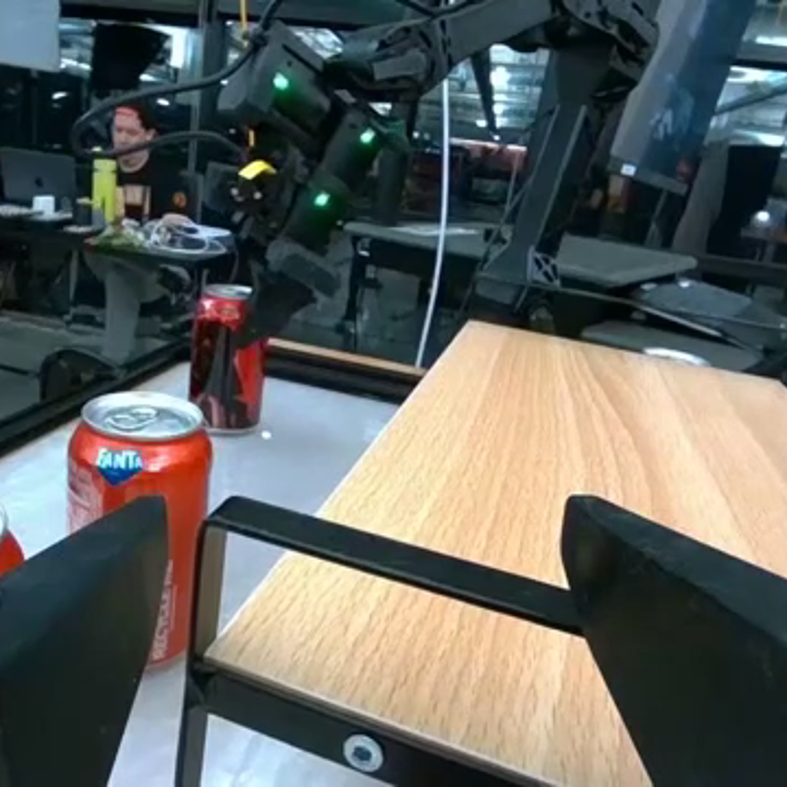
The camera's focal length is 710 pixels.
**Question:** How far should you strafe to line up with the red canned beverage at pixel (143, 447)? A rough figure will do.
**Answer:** Left: 0.08 meters

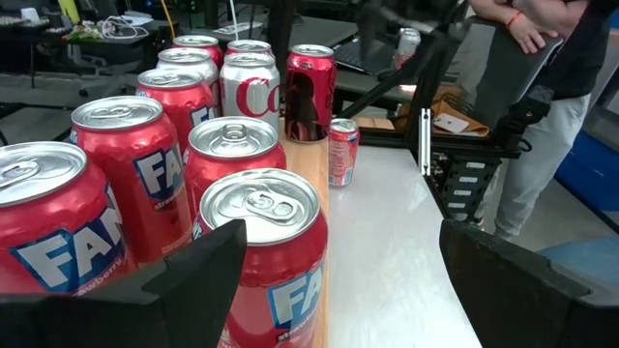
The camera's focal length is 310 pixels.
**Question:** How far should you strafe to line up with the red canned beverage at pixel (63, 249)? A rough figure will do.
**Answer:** Left: 0.13 meters

